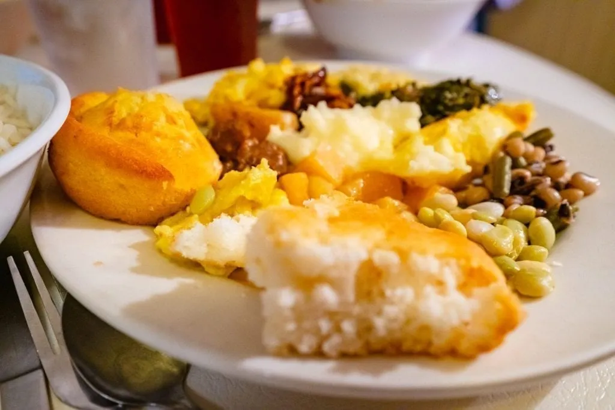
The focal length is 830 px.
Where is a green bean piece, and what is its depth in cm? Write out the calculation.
Location: (502, 176)
Edges: (500, 197), (504, 153)
Size in pixels = √((504 − 500)² + (197 − 153)²) = 44 px
True size ≈ 1.7 cm
Distance from the camera = focal length × true size / size in pixels = 830 × 1.7 / 44 = 32.1 cm
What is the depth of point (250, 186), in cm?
29.3
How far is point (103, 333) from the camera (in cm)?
26.3
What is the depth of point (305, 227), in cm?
23.6
